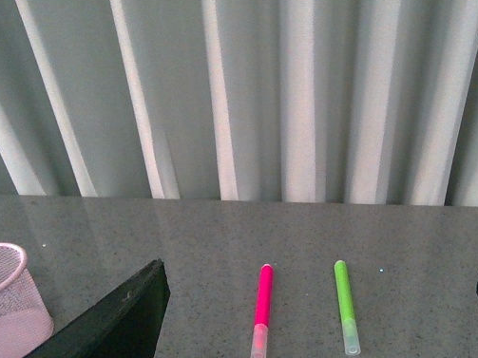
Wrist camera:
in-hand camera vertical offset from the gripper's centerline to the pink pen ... down 265 mm
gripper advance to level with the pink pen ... 262 mm
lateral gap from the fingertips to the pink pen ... left 34 mm
